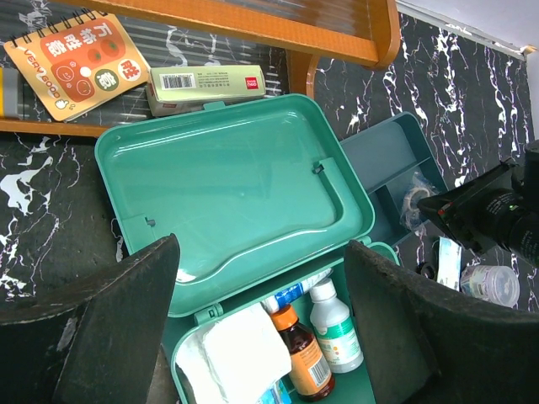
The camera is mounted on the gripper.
What depth does the camera see the carton at (206, 82) at?
[A] 47 centimetres
[B] 99 centimetres
[C] 68 centimetres
[D] 32 centimetres
=> D
Tell me the distance from the camera to the white gauze pack at (236, 353).
[A] 46 centimetres
[B] 29 centimetres
[C] 18 centimetres
=> B
Q: distance between the white gauze pack at (236, 353) and the brown bottle at (305, 364)?
[A] 9 centimetres
[B] 5 centimetres
=> A
What gripper opening do I need for the notebook at (74, 57)?
[A] 5 centimetres
[B] 4 centimetres
[C] 7 centimetres
[D] 10 centimetres
=> D
I'd like to know which is nearer the camera: the lid at (223, 182) or the white bottle at (335, 330).
[A] the white bottle
[B] the lid
=> B
